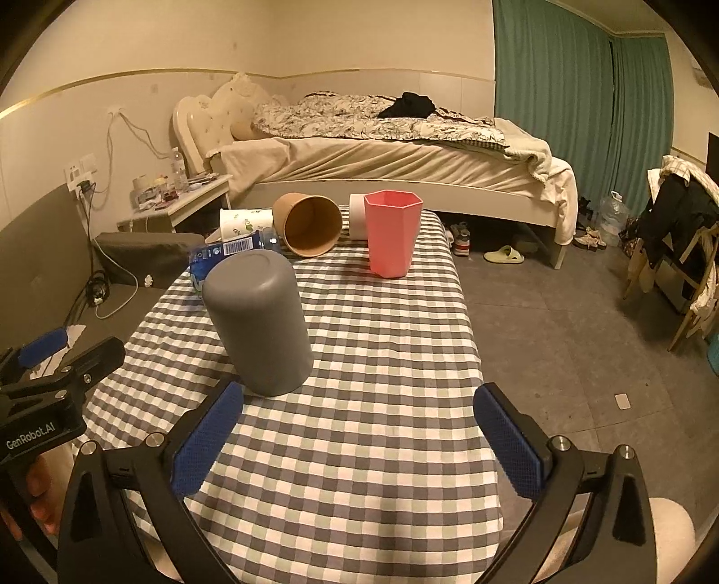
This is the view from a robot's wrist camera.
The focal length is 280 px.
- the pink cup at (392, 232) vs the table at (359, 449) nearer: table
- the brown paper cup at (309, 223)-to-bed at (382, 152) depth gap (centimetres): 68.9
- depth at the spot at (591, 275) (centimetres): 125.7
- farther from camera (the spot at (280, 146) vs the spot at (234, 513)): spot at (280, 146)
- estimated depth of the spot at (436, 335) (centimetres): 26.2
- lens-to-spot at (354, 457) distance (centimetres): 17.3
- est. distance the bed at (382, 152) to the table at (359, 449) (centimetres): 122.5
